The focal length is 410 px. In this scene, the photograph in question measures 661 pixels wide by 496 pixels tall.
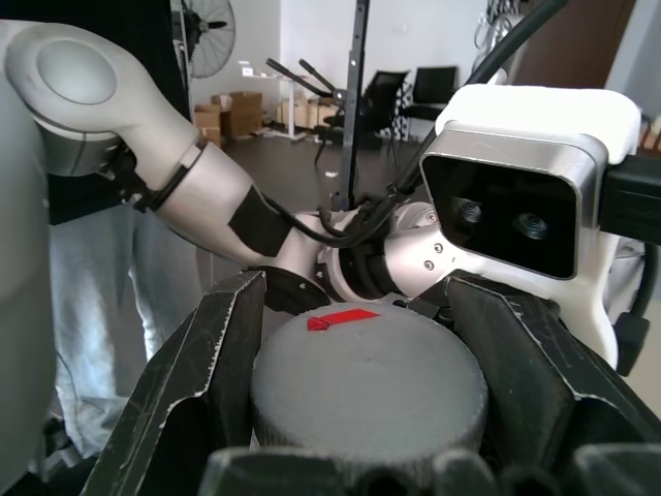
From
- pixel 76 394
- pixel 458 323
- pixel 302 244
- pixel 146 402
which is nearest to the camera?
pixel 146 402

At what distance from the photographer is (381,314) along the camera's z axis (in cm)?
9.8

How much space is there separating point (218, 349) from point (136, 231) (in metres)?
0.877

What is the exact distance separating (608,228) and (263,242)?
21.2 cm

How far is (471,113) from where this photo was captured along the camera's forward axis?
0.120m

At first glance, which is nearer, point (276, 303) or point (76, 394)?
point (276, 303)

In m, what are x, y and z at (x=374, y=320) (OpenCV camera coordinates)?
(0.012, 0.017, 0.095)

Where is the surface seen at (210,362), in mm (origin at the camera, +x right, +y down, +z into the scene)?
(-18, 18, 64)

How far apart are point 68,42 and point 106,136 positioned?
50 mm

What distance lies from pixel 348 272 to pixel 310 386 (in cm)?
19.2

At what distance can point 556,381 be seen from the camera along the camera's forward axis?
6.2 centimetres

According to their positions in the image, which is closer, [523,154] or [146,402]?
[146,402]

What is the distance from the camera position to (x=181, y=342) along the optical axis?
0.228ft

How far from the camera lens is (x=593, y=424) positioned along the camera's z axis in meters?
0.060

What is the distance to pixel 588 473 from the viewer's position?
2.10 inches

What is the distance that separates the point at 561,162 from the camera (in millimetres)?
90

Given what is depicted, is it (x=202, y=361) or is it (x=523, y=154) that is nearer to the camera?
(x=202, y=361)

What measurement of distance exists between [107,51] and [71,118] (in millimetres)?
45

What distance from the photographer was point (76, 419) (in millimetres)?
879

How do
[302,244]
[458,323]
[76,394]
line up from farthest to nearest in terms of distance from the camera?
[76,394] > [302,244] > [458,323]

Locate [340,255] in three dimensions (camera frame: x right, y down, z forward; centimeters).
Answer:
(1.0, 0.5, 26.7)

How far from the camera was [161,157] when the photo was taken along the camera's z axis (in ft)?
0.818

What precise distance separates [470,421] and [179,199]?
0.228m
